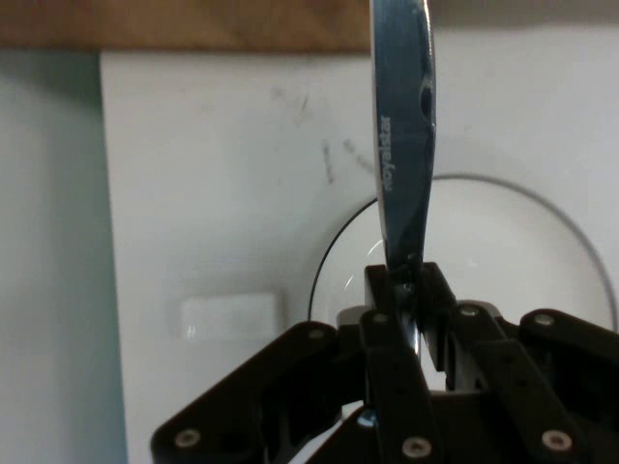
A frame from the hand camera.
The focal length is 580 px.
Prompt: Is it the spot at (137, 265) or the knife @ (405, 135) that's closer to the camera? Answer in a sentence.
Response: I'd say the knife @ (405, 135).

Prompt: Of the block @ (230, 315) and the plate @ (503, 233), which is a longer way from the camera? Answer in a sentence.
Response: I think the block.

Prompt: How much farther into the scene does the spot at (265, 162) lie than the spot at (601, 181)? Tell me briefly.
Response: 64 mm more distance.

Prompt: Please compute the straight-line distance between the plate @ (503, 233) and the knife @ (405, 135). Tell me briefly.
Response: Close to 224 mm.

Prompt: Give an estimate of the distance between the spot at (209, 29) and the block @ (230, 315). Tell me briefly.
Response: Looks like 204 mm.

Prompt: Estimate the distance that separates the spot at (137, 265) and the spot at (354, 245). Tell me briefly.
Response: Best guess: 186 mm.

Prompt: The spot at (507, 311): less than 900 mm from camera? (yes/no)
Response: yes

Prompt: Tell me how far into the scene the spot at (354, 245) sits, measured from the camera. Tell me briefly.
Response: 380 mm or so.

